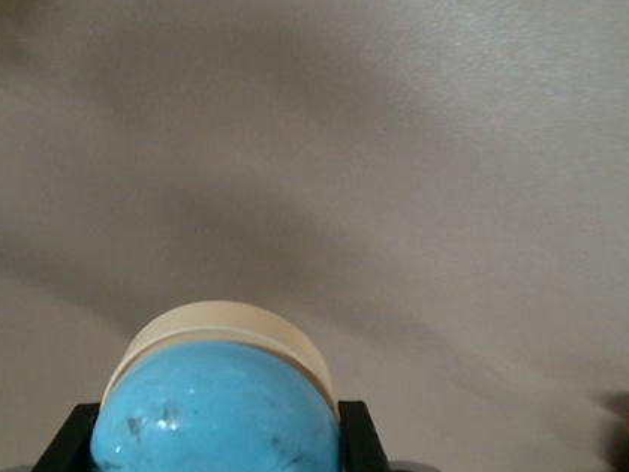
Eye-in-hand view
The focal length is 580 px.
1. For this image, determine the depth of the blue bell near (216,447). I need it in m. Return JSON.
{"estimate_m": 0.117}
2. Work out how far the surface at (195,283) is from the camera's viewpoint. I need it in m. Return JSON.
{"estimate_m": 0.220}
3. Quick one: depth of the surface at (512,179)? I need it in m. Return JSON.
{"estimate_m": 0.202}
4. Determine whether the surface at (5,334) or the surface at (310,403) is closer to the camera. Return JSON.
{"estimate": "surface at (310,403)"}
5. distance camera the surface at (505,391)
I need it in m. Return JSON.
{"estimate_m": 0.230}
